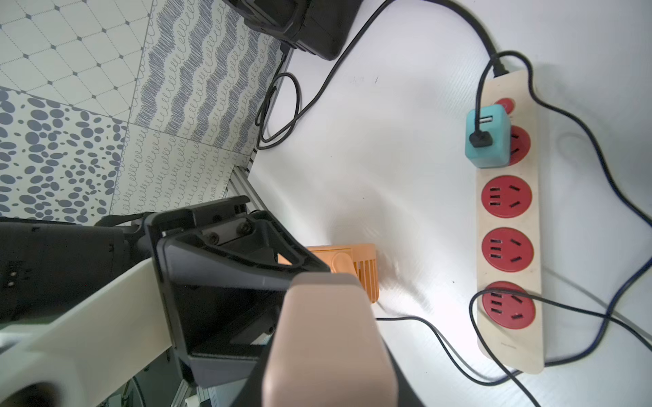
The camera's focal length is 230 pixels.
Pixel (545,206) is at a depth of 0.214m.
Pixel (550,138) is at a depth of 0.216m.
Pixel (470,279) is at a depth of 0.248m.
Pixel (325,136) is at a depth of 0.433m.
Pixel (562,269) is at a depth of 0.202m.
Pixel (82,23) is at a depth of 0.402m.
